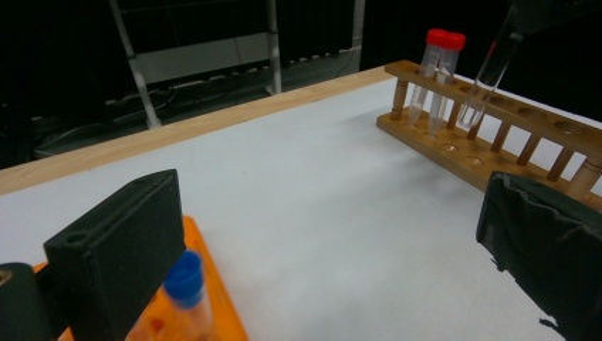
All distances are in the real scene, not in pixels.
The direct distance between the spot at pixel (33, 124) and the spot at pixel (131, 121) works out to 1.7 ft.
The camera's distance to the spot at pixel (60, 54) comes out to 4.3 ft.
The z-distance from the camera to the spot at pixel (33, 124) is 5.5 ft.
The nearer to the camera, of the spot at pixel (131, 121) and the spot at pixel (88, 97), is the spot at pixel (88, 97).
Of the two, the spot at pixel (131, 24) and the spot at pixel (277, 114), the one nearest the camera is the spot at pixel (277, 114).
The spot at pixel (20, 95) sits 5.0 ft from the camera.
